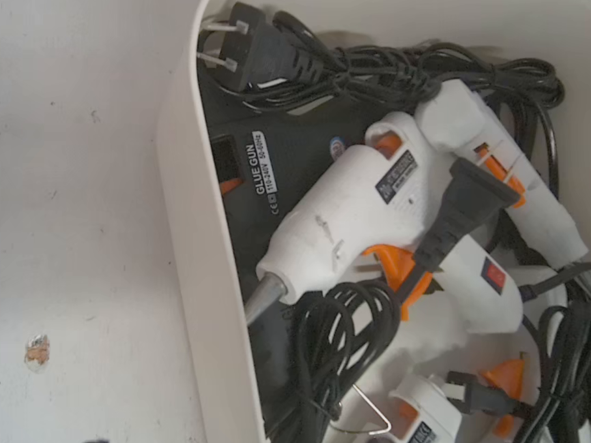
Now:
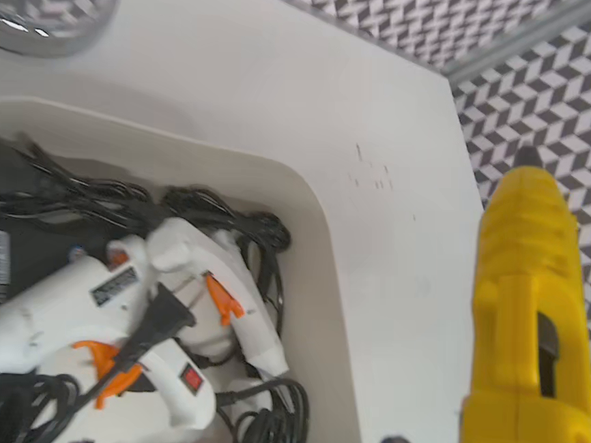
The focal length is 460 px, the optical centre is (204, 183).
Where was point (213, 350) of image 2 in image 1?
[481, 233]
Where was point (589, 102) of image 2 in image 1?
out of view
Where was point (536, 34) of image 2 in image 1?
out of view
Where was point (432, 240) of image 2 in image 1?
out of view
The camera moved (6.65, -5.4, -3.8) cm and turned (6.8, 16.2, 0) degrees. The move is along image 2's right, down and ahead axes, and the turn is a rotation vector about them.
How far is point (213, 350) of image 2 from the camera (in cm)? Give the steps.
Match in image 1: (481, 233)
Lens distortion: small, but non-square pixels can throw off triangulation
Depth by eye ≈ 31.9 cm
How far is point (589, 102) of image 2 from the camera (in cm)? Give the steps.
Match in image 1: out of view, so can't triangulate
Depth by eye ≈ 66.9 cm
